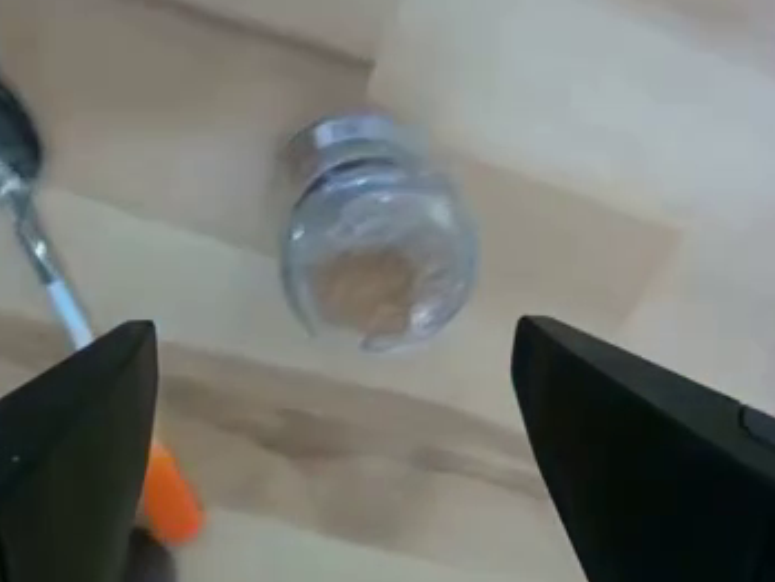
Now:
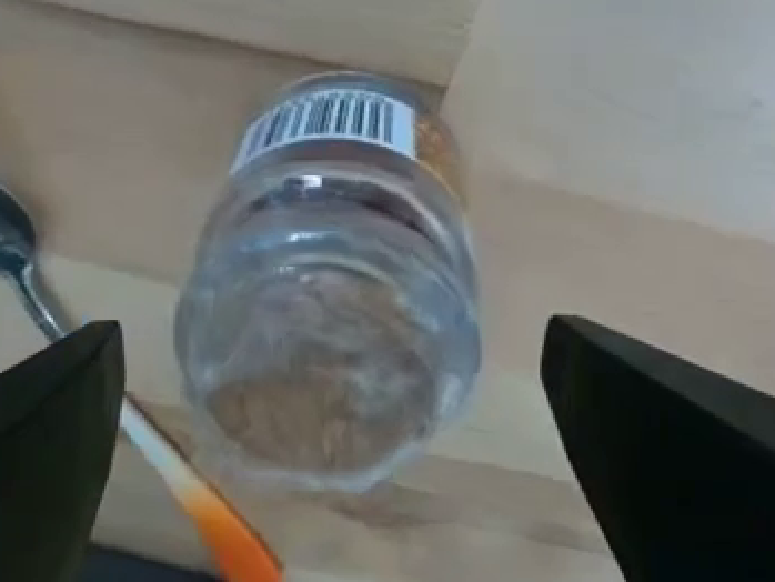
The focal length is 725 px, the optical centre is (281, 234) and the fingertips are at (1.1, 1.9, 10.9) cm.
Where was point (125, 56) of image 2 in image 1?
[138, 19]
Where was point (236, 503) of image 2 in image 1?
[168, 438]
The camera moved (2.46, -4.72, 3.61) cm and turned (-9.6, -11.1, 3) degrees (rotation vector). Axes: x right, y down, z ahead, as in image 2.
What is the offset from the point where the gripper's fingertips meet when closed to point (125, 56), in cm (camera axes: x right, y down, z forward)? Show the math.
In image 1: (138, 19)
Lens distortion: small
Corrected for the turn = (138, 19) rotated by (9.6, 11.1, -3) degrees = (261, -111)
Parallax in y = -111 − 56 = -167 px
Pixels from centre = -111 − 234 = -345 px
Depth = (focal length × move down − pixels from centre × move ahead) / parallax = (725 × (-4.72) − (-345) × 3.61) / (-167) = (-3422 − (-1245.45)) / (-167) = -2176.55 / (-167) = 13.0 cm
Right of the camera = (x − centre x) × depth / focal length = (125 − 281) × 13.0 / 725 = -2.8 cm
Down from the camera = (y − centre y) × depth / focal length = (56 − 234) × 13.0 / 725 = -3.2 cm
Offset = (right, down, depth) − fingertips = (-2.8, -3.2, 13.0) − (1.1, 1.9, 10.9) = (-3.9, -5.1, 2.1) cm
Between the fingers? no
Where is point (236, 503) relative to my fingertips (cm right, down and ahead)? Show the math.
In image 1: (168, 438)
Lens distortion: small
Corrected for the turn = (168, 438) rotated by (9.6, 11.1, -3) degrees = (318, 312)
Parallax in y = 312 − 503 = -191 px
Pixels from centre = 312 − 234 = 78 px
Depth = (focal length × move down − pixels from centre × move ahead) / parallax = (725 × (-4.72) − 78 × 3.61) / (-191) = (-3422 − 281.58) / (-191) = -3703.58 / (-191) = 19.4 cm
Right of the camera = (x − centre x) × depth / focal length = (236 − 281) × 19.4 / 725 = -1.2 cm
Down from the camera = (y − centre y) × depth / focal length = (503 − 234) × 19.4 / 725 = 7.2 cm
Offset = (right, down, depth) − fingertips = (-1.2, 7.2, 19.4) − (1.1, 1.9, 10.9) = (-2.3, 5.3, 8.5) cm
Between the fingers? no
